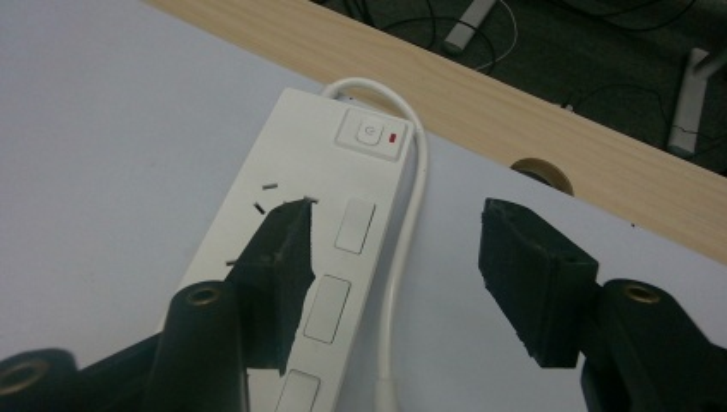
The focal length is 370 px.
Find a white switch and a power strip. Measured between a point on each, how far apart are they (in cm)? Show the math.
White switch: pixel (359, 208), depth ≈ 19.6 cm
Power strip: pixel (330, 153), depth ≈ 21.1 cm
Gap in the image plane ≈ 3.5 cm
Depth gap = 21.1 - 19.6 = 1.5 cm
Total distance = √(gap in the image plane² + depth gap²) = √(3.5² + 1.5²) = 3.8 cm
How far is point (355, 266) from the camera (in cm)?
18.1
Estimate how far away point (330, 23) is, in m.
0.325
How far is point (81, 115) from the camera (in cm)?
24.0
